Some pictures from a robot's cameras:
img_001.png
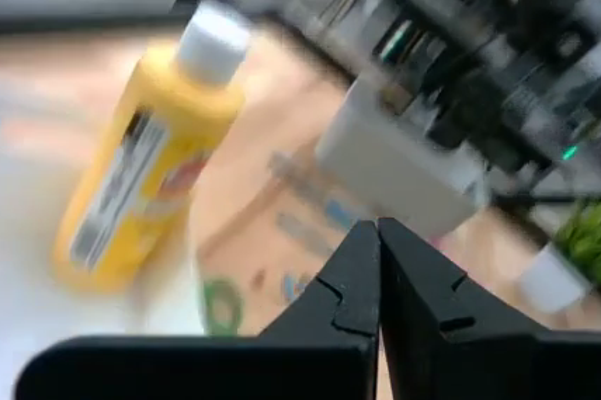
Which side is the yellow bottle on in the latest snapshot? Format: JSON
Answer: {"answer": "left"}
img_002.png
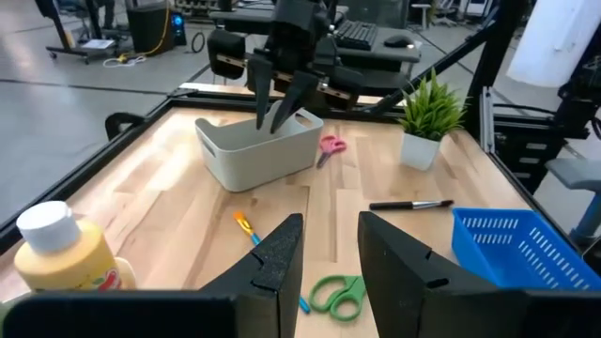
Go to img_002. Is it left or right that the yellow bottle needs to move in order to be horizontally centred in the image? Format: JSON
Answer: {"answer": "right"}
